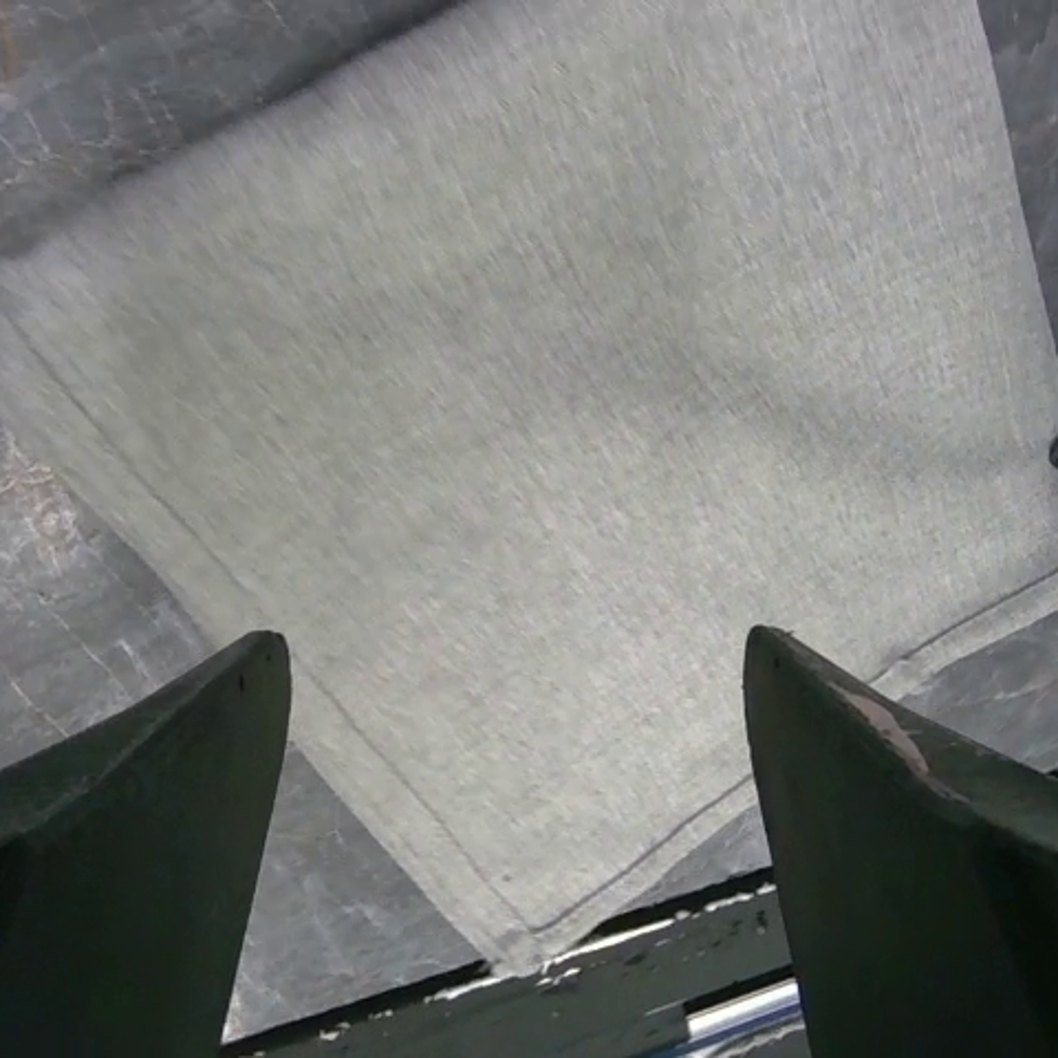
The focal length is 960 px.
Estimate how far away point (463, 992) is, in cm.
30.5
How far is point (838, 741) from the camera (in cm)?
10.3
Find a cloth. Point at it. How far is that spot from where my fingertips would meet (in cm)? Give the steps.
Where the fingertips would meet: pixel (511, 651), depth: about 14.9 cm
Cloth: pixel (532, 373), depth: about 24.7 cm
Ahead = object depth - fingertip depth = 24.7 - 14.9 = 9.8 cm
Right of the fingertips: about 0.4 cm
Down from the fingertips: about -6.0 cm
Total distance = sqrt(ahead^2 + right^2 + down^2) = sqrt(9.8^2 + 0.4^2 + (-6.0)^2) = 11.5 cm
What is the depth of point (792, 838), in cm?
12.2
